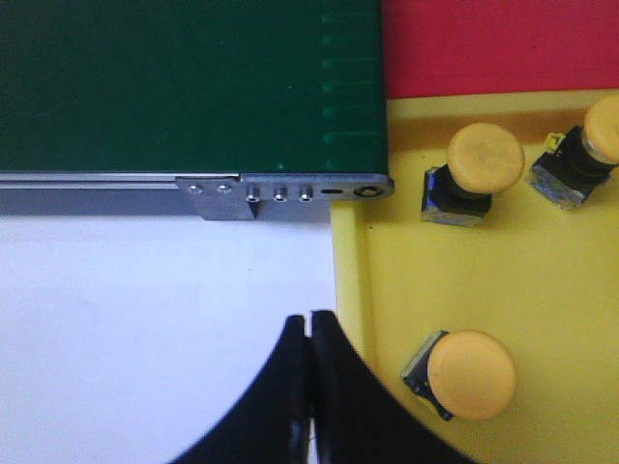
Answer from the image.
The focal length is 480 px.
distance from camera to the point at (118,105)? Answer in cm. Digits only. 25.7
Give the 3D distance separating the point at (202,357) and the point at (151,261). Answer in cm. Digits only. 6.9
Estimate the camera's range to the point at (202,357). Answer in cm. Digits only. 28.7
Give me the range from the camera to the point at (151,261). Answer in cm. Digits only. 30.4
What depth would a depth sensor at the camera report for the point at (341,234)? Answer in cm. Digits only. 27.6
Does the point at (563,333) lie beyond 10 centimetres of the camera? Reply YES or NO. YES
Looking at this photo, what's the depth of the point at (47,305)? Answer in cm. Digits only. 29.7
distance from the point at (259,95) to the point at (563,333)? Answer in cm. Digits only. 22.5
